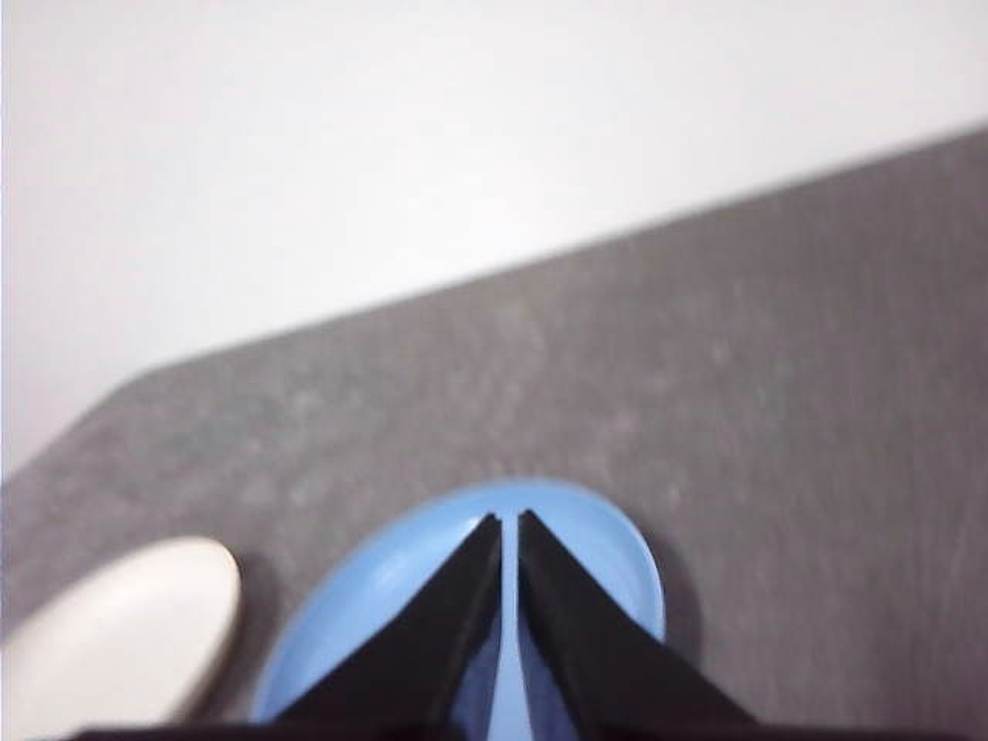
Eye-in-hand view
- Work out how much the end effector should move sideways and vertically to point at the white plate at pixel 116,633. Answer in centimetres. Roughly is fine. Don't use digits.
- Twenty-six centimetres to the left, twenty-six centimetres down.
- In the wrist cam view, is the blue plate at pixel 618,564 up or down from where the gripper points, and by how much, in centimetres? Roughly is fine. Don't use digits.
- Fourteen centimetres down.
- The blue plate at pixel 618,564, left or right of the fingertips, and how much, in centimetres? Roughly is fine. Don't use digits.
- Five centimetres to the right.
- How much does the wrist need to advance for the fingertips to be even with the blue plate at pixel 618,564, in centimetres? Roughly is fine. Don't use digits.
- Eighteen centimetres.
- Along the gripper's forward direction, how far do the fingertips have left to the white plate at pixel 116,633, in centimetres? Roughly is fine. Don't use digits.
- Twenty-six centimetres.
